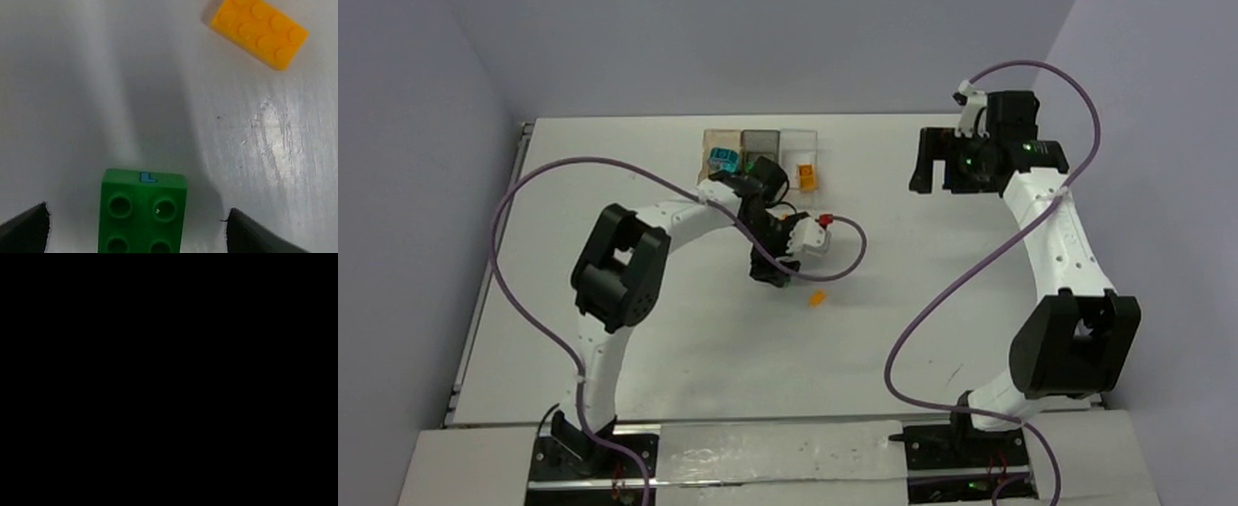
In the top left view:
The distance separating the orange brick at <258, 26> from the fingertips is 3.3 in.
